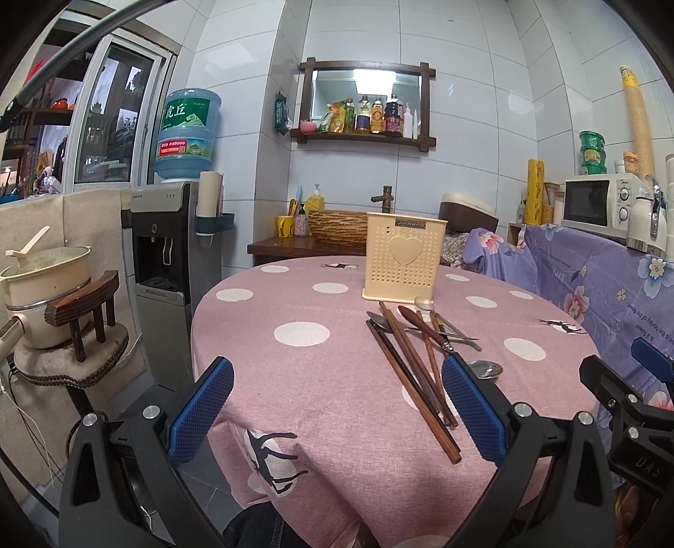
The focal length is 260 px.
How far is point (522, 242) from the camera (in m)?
1.01
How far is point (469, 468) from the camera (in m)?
0.13
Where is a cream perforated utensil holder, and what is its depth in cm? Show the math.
Location: (403, 246)
Edge pixels: (366, 255), (439, 262)
Span in the image = sqrt((439 - 366)^2 + (262 - 255)^2) = 73 px
Physical span: about 13.0 cm
Depth = focal length * physical span / span in the image = 260 * 13.0 / 73 = 46.3 cm
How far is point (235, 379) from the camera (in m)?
0.22
